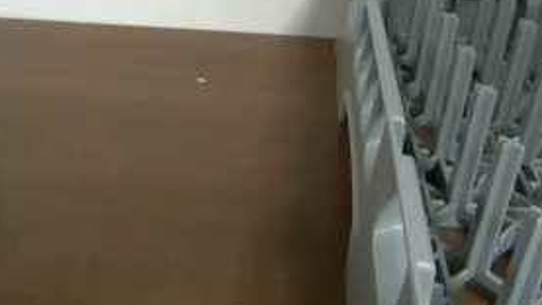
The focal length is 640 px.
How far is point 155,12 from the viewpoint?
2.001 feet

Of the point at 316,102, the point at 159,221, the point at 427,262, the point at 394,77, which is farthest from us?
the point at 316,102

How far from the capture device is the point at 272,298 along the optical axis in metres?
0.337

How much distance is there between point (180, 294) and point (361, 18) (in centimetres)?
22.2

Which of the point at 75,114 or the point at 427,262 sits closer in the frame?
the point at 427,262

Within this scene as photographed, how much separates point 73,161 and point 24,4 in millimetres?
258

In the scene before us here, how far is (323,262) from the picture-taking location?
0.359m

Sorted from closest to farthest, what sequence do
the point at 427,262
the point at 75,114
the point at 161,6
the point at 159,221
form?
the point at 427,262 → the point at 159,221 → the point at 75,114 → the point at 161,6

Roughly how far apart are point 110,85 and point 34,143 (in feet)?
0.318

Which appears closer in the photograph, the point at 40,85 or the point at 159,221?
the point at 159,221

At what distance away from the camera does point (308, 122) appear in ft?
1.589

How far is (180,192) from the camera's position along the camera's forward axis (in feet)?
1.328

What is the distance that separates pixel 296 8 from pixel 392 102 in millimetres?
328

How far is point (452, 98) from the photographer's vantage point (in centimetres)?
42.3

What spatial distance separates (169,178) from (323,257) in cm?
11.7

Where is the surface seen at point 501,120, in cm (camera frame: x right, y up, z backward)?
(18.1, 2.6, -49.7)

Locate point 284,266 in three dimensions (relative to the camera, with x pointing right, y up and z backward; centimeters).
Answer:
(0.8, -6.2, -35.6)

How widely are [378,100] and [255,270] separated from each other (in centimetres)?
11.5

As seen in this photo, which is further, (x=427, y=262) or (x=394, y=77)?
(x=394, y=77)

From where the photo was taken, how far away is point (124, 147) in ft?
1.454

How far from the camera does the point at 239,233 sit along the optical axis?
1.233 feet

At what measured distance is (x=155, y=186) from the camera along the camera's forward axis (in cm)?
40.9

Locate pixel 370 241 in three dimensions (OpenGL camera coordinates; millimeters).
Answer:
(43, -38, -278)
